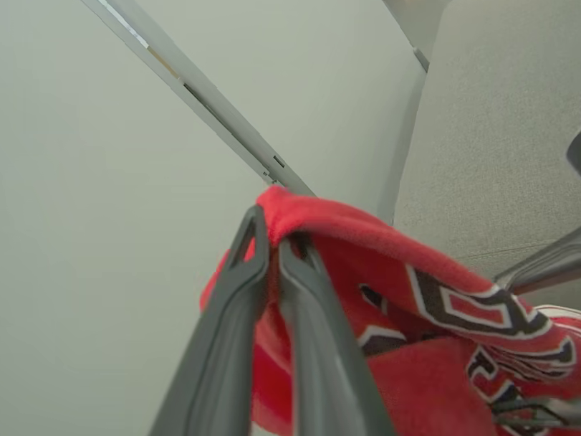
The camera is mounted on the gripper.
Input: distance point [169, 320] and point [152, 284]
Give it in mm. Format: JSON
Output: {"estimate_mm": 64}
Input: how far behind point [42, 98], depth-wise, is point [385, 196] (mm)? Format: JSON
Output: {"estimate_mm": 605}
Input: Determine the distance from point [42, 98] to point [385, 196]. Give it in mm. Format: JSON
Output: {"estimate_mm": 889}
